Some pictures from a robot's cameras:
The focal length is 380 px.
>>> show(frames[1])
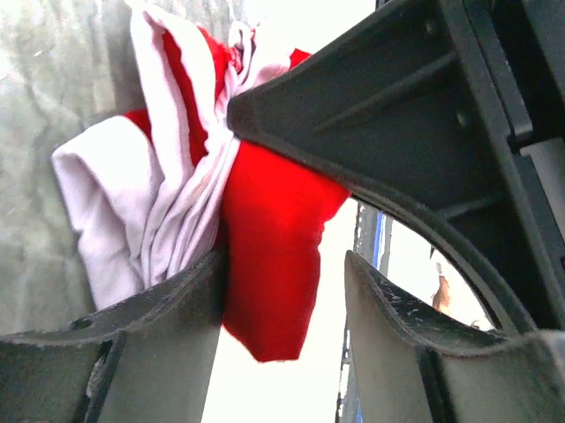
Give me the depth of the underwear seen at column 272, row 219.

0.118 meters

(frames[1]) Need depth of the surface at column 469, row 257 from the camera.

0.094 meters

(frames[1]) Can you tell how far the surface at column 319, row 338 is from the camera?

0.275 meters

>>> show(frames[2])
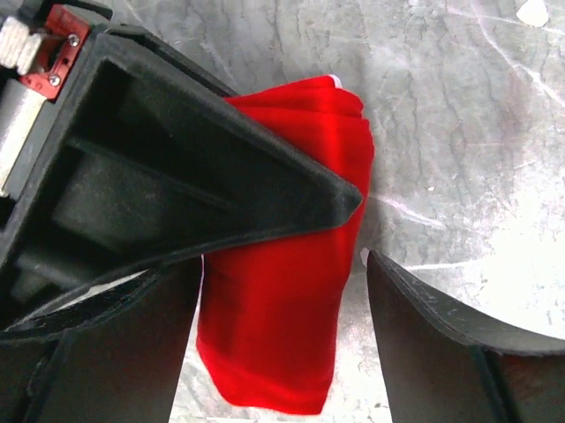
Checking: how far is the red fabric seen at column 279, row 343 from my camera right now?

0.132 meters

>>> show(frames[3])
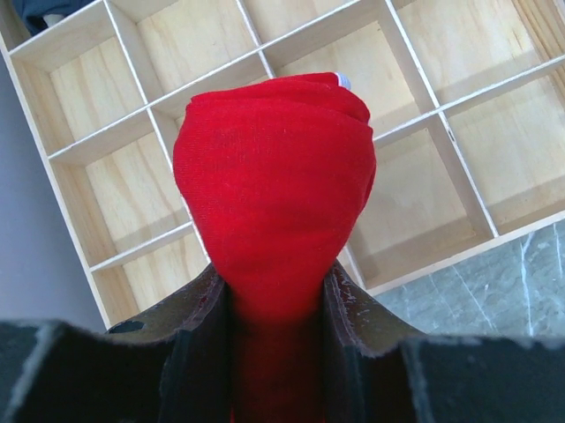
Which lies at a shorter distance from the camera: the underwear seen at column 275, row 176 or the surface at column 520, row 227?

The underwear seen at column 275, row 176

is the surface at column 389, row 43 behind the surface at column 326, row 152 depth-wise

Yes

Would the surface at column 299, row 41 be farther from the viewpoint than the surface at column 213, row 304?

Yes

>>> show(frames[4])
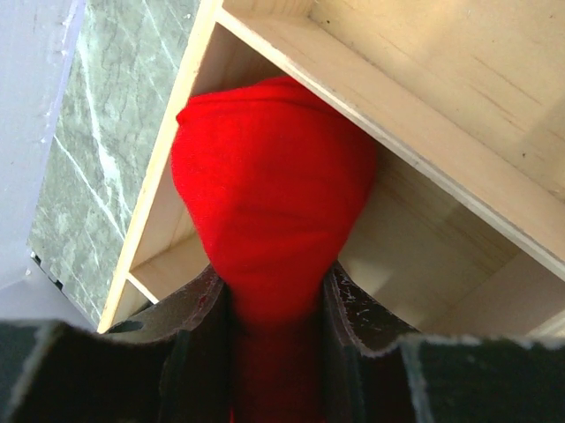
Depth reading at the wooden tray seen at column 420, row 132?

0.095 meters

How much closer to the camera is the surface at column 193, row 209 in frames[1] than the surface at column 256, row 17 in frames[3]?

0.246 meters

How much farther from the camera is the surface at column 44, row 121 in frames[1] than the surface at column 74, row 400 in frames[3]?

0.063 meters

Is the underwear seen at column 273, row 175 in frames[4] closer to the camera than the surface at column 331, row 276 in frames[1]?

Yes

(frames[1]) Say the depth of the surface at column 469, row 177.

0.098 meters

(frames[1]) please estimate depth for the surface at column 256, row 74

0.142 meters

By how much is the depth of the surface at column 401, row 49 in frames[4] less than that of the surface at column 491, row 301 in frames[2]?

0.031 meters

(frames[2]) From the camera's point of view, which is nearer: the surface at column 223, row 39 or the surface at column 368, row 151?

The surface at column 368, row 151

